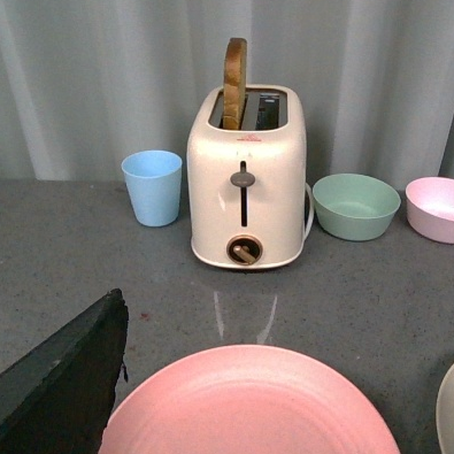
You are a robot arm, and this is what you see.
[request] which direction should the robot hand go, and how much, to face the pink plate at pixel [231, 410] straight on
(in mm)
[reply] 44 to the left, then 275 down
